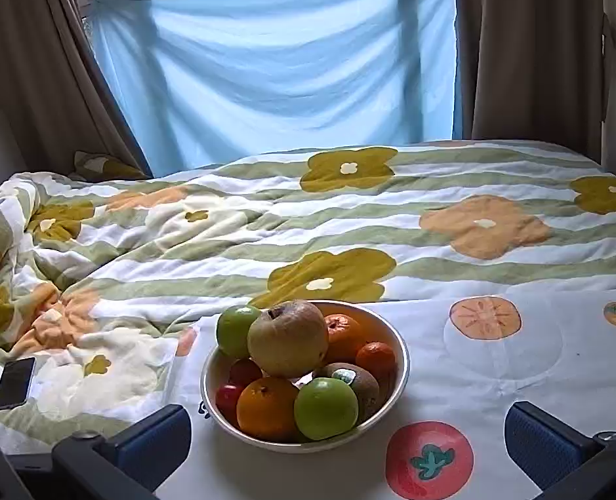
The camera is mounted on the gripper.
When the white fruit-print cloth at (x=540, y=361) and the black phone at (x=14, y=382) are compared by camera distance, the farther is the black phone.
A straight line from the large yellow-red apple at (x=287, y=338) to the flowered duvet at (x=356, y=230) would be 0.70 meters long.
In the comparison between the flowered duvet at (x=356, y=230) and the cream bowl at (x=395, y=367), the closer to the camera is the cream bowl.
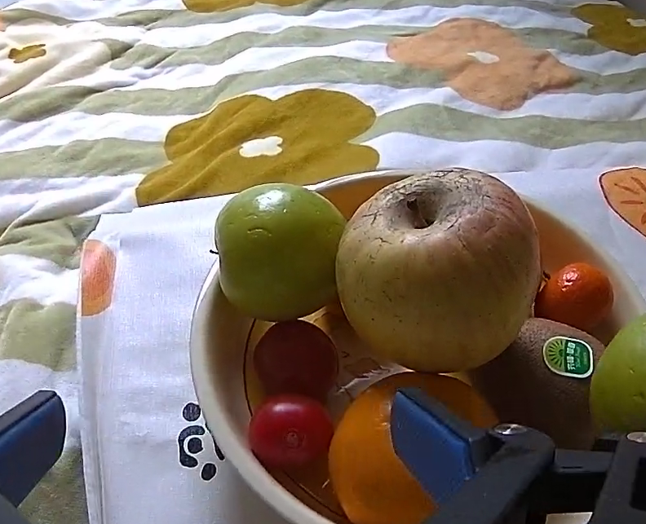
When the orange at (x=369, y=463) and point (x=168, y=345) are compared by camera distance, the farther is point (x=168, y=345).
A straight line from the orange at (x=369, y=463) to point (x=168, y=345) would be 0.12 meters long.
In the comparison between point (x=579, y=87) and point (x=258, y=129), the closer to the camera is point (x=258, y=129).
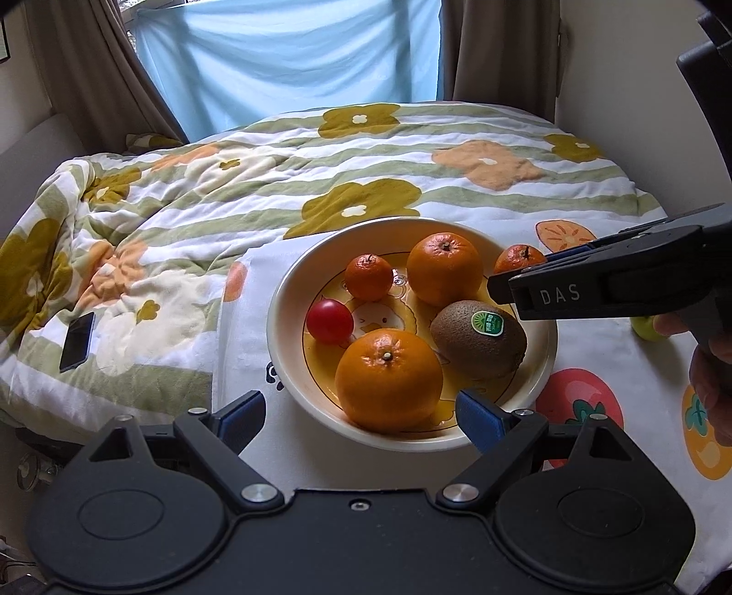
When the striped floral quilt at (x=366, y=160) and point (x=81, y=364) are compared by camera distance, the farther is the striped floral quilt at (x=366, y=160).
A straight line from the pale blue curtain at (x=293, y=55) to the kiwi at (x=478, y=340) would be 1.47 meters long.
In the comparison between point (x=103, y=320) and the cream bowl at (x=284, y=348), the closer to the camera is the cream bowl at (x=284, y=348).
